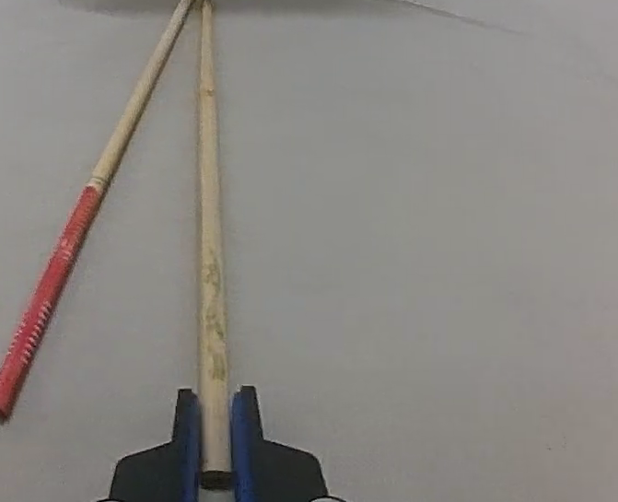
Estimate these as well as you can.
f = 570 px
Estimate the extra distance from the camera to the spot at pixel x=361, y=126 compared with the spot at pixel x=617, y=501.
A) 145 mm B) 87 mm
B)
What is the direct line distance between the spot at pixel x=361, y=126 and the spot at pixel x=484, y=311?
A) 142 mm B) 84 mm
B)
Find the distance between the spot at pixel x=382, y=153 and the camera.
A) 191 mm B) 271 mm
A)
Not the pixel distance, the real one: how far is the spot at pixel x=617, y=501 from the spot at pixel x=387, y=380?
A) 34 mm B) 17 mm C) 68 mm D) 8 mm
C)
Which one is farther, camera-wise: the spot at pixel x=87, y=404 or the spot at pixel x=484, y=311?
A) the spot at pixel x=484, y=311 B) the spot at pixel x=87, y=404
A)
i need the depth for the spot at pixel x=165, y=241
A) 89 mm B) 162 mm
B)
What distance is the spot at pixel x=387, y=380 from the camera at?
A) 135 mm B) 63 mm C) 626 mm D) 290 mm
A)
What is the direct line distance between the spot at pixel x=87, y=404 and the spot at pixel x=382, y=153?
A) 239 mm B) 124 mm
B)
